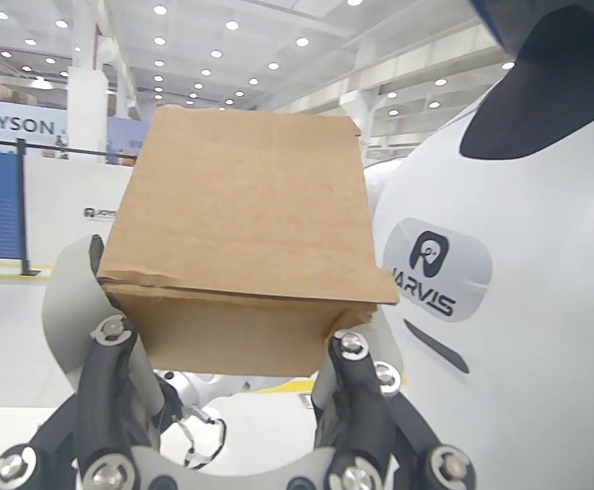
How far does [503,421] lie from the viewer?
22.5 centimetres

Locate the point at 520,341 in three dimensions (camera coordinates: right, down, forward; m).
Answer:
(0.127, 0.055, 0.202)

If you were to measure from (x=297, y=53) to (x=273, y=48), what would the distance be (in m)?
0.426

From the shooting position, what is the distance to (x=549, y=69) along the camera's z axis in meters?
0.245

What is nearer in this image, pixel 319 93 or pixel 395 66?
pixel 395 66

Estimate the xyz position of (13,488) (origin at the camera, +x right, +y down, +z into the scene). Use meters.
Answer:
(-0.055, 0.049, 0.050)

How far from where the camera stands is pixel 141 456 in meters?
0.057

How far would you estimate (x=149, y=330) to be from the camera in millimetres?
97

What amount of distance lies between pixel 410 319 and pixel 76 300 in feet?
0.827

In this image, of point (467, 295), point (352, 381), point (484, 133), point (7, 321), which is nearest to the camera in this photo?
point (352, 381)

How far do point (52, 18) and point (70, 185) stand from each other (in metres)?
3.985

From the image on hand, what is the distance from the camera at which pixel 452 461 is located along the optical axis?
0.074 meters

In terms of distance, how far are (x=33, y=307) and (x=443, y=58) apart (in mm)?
5496

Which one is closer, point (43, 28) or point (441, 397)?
point (441, 397)

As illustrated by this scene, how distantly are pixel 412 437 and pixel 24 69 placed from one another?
7727mm

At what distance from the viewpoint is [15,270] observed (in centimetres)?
252.7

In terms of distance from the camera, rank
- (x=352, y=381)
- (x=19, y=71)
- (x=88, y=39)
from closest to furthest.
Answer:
(x=352, y=381)
(x=88, y=39)
(x=19, y=71)

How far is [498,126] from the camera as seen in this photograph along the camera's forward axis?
0.254 m

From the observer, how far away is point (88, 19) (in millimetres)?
4111

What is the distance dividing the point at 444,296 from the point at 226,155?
0.187m

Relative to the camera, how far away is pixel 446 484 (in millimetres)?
70

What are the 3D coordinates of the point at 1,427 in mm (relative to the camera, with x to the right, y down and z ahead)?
(-581, 362, 513)

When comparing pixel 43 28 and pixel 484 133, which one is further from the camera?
pixel 43 28
